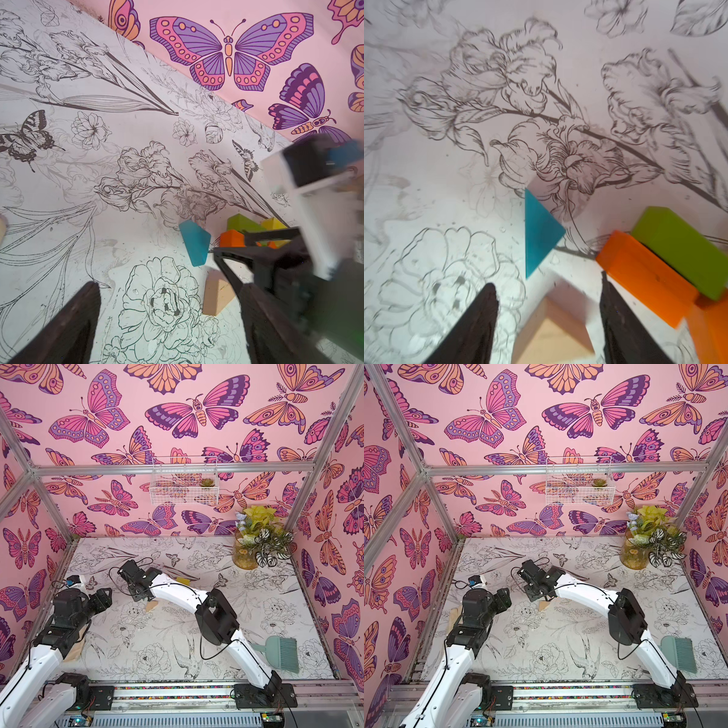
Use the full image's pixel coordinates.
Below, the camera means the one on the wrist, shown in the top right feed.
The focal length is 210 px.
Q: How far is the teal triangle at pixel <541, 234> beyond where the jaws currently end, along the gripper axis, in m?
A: 0.046 m
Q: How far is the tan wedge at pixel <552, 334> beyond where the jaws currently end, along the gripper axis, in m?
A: 0.017 m
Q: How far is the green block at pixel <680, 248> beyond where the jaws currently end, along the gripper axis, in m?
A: 0.050 m
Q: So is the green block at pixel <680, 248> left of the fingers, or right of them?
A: right
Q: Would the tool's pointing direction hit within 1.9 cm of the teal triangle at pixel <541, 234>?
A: yes
